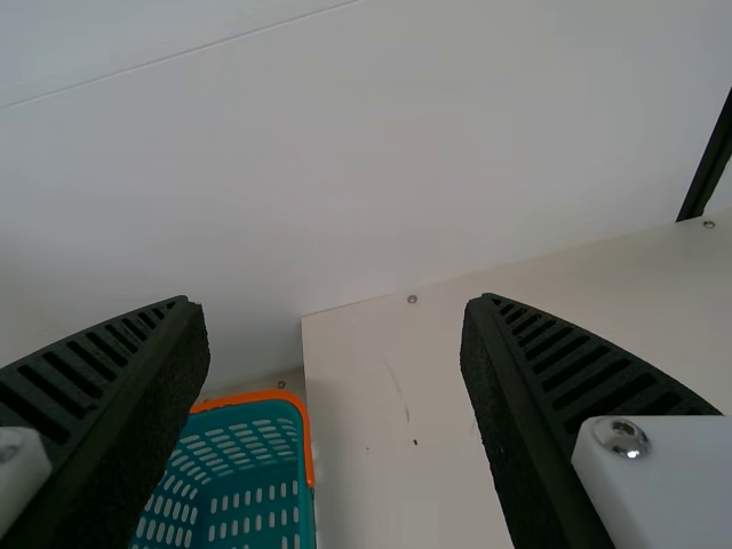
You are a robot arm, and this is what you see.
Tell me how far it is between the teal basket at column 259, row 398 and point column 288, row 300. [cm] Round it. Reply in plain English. 15 centimetres
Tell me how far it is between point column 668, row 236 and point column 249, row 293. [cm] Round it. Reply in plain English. 61 centimetres
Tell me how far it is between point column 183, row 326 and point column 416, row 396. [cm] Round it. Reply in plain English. 50 centimetres
